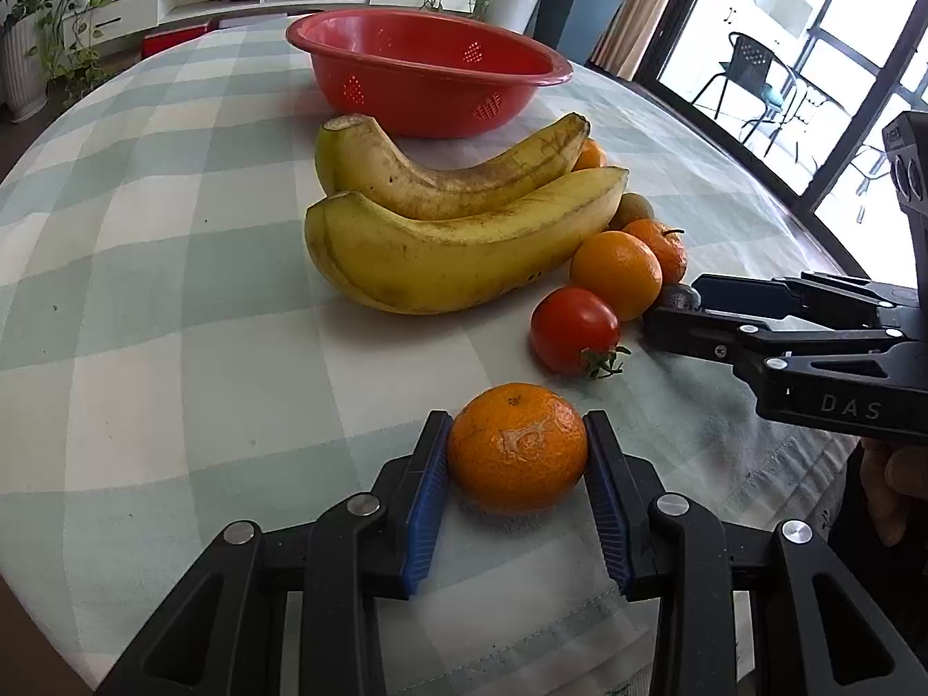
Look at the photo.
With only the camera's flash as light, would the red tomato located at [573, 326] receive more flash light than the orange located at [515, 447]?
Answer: no
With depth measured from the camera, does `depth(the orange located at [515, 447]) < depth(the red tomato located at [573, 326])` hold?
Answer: yes
